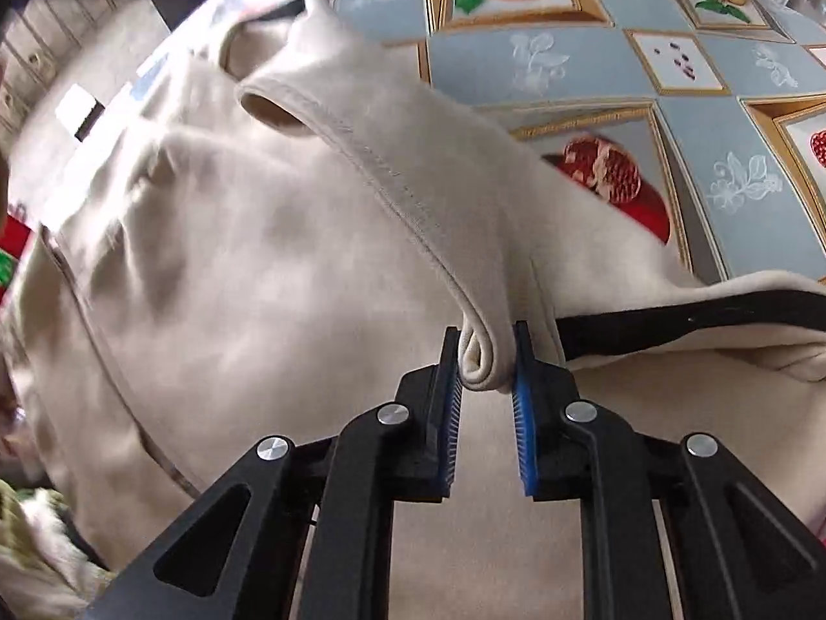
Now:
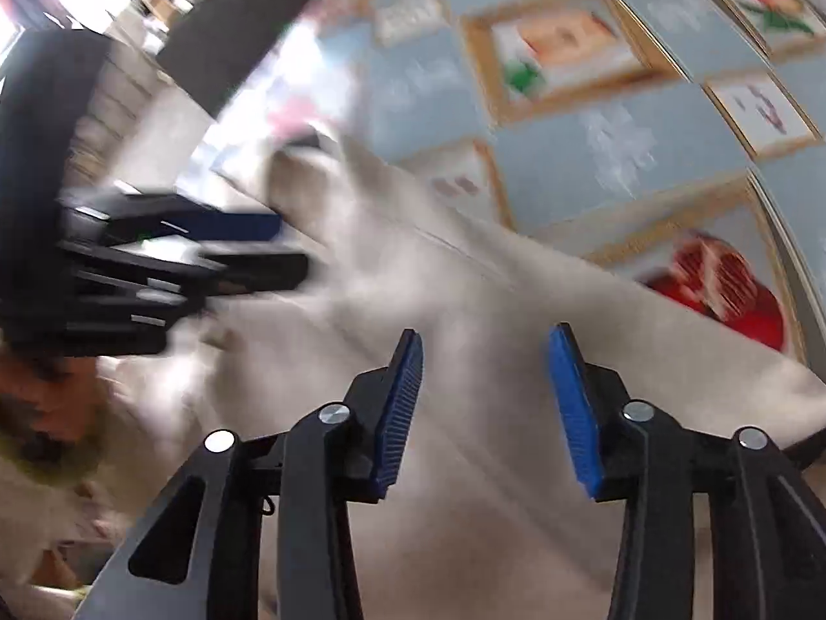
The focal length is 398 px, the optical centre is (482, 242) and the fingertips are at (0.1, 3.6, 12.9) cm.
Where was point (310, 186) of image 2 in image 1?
[263, 56]
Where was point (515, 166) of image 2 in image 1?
[444, 59]
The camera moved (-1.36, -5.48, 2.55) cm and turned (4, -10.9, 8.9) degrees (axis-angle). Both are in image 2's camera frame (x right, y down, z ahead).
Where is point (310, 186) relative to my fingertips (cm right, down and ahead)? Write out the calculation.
Match in image 1: (263, 56)
Lens distortion: too large to triangulate
Depth by eye ≈ 23.5 cm
Right of the camera ≈ -11.0 cm
Down from the camera ≈ -3.5 cm
From the fingertips = (right, down, depth) - fingertips = (-11.0, -3.5, 23.5) - (0.1, 3.6, 12.9) = (-11.1, -7.1, 10.6) cm
Is that point where the fingertips would close? no
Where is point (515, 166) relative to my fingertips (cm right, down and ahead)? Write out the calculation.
Match in image 1: (444, 59)
Lens distortion: too large to triangulate
Depth by eye ≈ 21.9 cm
Right of the camera = (x - centre x) × depth / focal length = (515 - 482) × 21.9 / 398 = 1.8 cm
Down from the camera = (y - centre y) × depth / focal length = (166 - 242) × 21.9 / 398 = -4.2 cm
From the fingertips = (right, down, depth) - fingertips = (1.8, -4.2, 21.9) - (0.1, 3.6, 12.9) = (1.7, -7.8, 9.0) cm
Is that point where the fingertips would close? no
